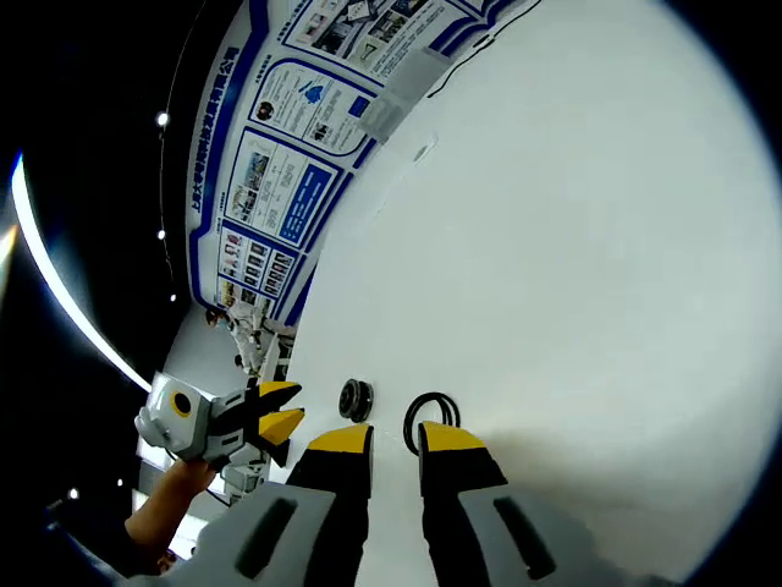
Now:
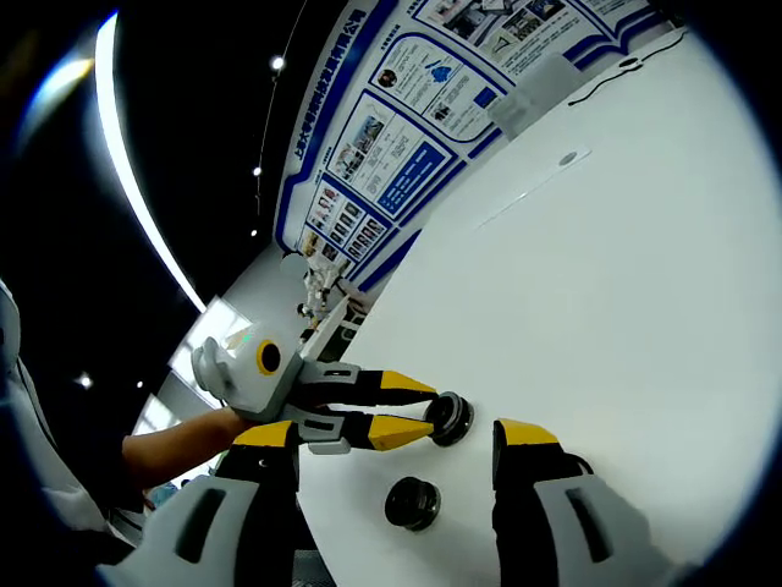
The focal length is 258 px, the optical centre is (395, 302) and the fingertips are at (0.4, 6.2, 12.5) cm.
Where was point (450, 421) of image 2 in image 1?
[353, 400]
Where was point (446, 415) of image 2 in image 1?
[350, 397]
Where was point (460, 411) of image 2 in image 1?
[359, 391]
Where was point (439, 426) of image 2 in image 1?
[348, 407]
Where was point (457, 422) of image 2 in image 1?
[359, 400]
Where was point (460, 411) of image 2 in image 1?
[358, 391]
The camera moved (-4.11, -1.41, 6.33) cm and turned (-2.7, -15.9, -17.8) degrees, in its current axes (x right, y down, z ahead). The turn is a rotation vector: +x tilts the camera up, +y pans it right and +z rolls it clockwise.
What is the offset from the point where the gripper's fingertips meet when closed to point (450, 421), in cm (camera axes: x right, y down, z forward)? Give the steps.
In image 1: (353, 400)
Lens distortion: too large to triangulate
Estimated depth ~ 17.6 cm
Right of the camera ~ 4.1 cm
Down from the camera ~ 8.9 cm
From the fingertips = (right, down, depth) - fingertips = (4.1, 8.9, 17.6) - (0.4, 6.2, 12.5) = (3.7, 2.7, 5.1) cm
Between the fingers? no
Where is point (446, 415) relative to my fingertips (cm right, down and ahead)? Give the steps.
In image 1: (350, 397)
Lens distortion: too large to triangulate
Estimated depth ~ 18.2 cm
Right of the camera ~ 3.9 cm
Down from the camera ~ 8.6 cm
From the fingertips = (right, down, depth) - fingertips = (3.9, 8.6, 18.2) - (0.4, 6.2, 12.5) = (3.5, 2.4, 5.7) cm
Between the fingers? no
